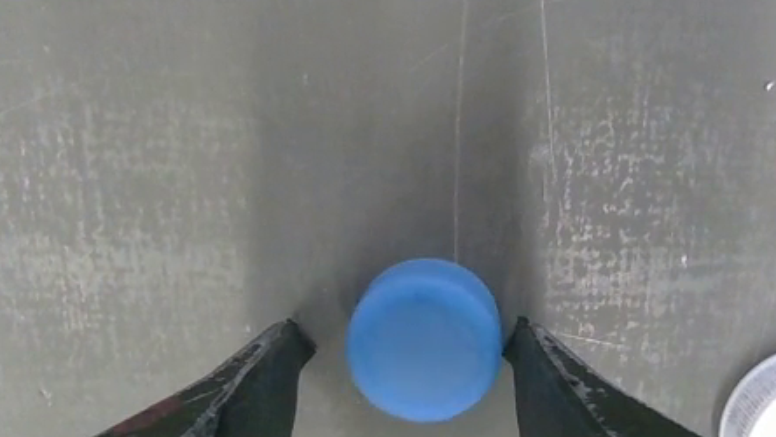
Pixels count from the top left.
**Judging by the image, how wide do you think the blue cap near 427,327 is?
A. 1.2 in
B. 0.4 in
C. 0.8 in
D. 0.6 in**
A

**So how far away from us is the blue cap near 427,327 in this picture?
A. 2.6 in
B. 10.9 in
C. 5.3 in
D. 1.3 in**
C

